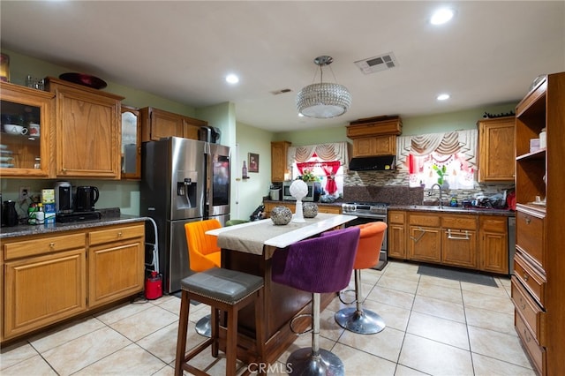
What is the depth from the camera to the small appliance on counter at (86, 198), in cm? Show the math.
Opposite edges: (73, 198), (98, 198)
True size parallel to the image plane ≈ 26.4 cm
Size in pixels = 98 − 73 = 25 px
Focal length ≈ 250 px
Depth = focal length × true size / size in pixels = 250 × 26.4 / 25 = 264.0 cm
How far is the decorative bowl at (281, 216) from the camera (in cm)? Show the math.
Opposite edges: (270, 215), (292, 215)
True size parallel to the image plane ≈ 19.0 cm
Size in pixels = 292 − 270 = 22 px
Depth = focal length × true size / size in pixels = 250 × 19.0 / 22 = 215.9 cm
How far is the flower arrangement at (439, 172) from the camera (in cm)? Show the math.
Opposite edges: (439, 165), (439, 184)
True size parallel to the image plane ≈ 34.5 cm
Size in pixels = 184 − 165 = 19 px
Depth = focal length × true size / size in pixels = 250 × 34.5 / 19 = 453.9 cm
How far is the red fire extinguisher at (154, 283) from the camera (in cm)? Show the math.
Opposite edges: (153, 270), (154, 300)
True size parallel to the image plane ≈ 33.4 cm
Size in pixels = √((154 − 153)² + (300 − 270)²) = 30 px
Depth = focal length × true size / size in pixels = 250 × 33.4 / 30 = 278.3 cm
